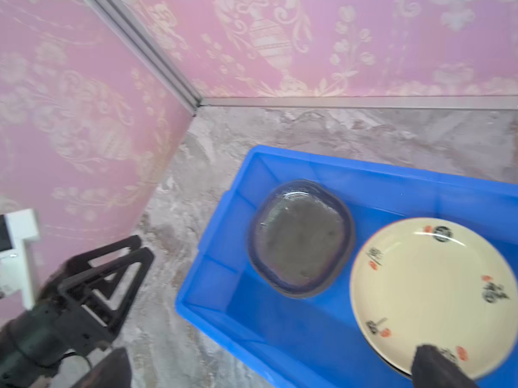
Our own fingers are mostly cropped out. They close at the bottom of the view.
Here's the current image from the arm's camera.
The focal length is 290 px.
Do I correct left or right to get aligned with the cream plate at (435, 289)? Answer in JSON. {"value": "right"}
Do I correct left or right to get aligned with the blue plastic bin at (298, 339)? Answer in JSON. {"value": "right"}
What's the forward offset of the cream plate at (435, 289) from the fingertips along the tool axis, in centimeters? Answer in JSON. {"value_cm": 17.6}
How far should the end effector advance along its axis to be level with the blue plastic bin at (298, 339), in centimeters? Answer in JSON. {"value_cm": 19.9}
